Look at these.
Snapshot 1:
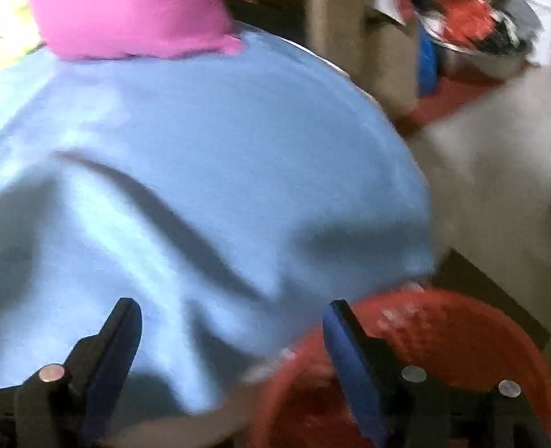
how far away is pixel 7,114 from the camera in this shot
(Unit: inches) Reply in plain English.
About 14.3 inches.

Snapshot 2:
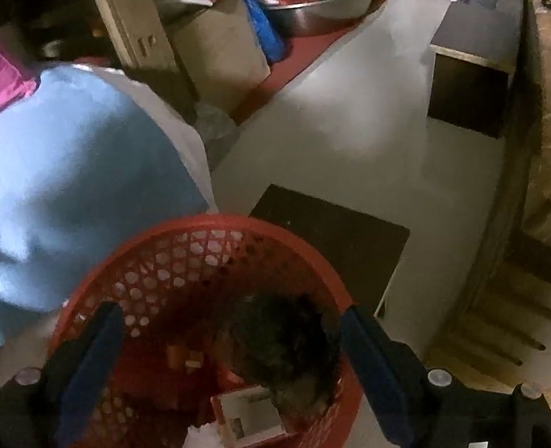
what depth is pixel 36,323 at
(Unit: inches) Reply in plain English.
Pixel 36,323 sits about 9.3 inches away.

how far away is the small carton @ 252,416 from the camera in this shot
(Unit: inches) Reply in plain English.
9.3 inches, roughly.

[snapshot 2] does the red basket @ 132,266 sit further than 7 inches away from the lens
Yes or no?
Yes.

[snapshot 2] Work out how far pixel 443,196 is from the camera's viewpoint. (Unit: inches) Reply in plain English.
26.3 inches from the camera.

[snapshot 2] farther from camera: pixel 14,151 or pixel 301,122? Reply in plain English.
I think pixel 301,122.

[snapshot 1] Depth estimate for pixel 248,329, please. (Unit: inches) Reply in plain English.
It's roughly 8.2 inches from the lens.

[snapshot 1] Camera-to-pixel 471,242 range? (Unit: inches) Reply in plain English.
About 27.1 inches.

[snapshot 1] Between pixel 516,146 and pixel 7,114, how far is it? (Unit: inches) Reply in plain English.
Straight line: 47.7 inches.

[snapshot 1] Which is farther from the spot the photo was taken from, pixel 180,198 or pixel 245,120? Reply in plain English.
Pixel 245,120, I'd say.

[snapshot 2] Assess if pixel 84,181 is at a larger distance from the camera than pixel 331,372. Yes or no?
Yes.

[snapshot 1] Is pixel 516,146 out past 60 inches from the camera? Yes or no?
No.

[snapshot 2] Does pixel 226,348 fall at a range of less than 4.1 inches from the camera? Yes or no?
No.

